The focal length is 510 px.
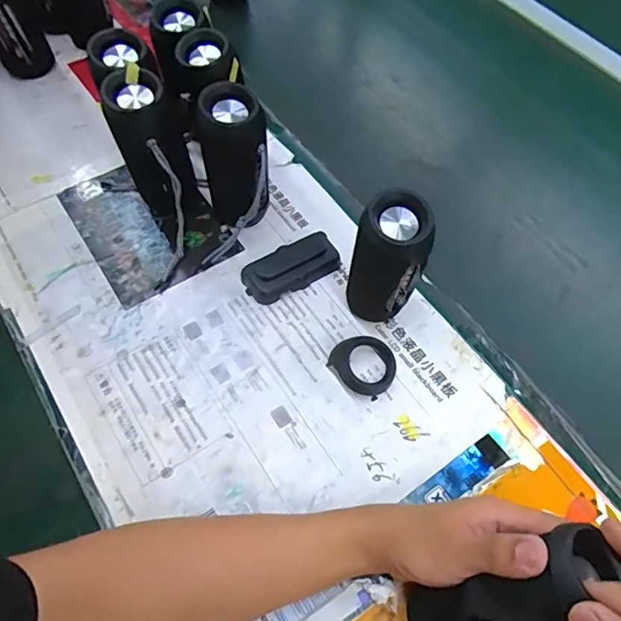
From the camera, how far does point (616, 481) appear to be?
1.448ft

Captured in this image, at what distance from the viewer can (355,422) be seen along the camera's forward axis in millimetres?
481

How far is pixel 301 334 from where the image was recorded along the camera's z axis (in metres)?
0.54

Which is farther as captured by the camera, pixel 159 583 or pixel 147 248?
pixel 147 248

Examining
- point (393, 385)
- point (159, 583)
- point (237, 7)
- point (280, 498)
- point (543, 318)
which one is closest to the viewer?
point (159, 583)

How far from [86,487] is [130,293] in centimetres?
20.4

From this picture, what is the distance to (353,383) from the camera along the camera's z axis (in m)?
0.50

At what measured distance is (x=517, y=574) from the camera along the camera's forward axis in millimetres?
285

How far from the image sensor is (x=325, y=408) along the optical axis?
49.1 centimetres

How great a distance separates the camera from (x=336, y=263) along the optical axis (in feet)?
1.86

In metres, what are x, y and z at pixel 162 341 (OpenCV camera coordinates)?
(-0.151, 0.033, 0.537)

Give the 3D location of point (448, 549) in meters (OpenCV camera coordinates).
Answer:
(0.092, 0.159, 0.325)

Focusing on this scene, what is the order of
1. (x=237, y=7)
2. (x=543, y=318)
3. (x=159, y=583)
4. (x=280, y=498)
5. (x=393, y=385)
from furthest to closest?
1. (x=237, y=7)
2. (x=543, y=318)
3. (x=393, y=385)
4. (x=280, y=498)
5. (x=159, y=583)

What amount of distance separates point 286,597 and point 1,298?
43.0 centimetres

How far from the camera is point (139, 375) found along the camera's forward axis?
51.9cm

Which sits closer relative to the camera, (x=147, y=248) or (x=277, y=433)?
(x=277, y=433)

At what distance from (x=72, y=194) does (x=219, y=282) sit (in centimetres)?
22.8

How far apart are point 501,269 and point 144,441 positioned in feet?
1.44

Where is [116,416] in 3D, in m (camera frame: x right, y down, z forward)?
(-0.182, 0.101, 0.496)

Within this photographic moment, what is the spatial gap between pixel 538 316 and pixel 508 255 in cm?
8.4

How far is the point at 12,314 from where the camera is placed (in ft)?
1.82

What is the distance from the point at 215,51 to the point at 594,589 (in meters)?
0.57

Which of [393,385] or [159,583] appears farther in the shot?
[393,385]
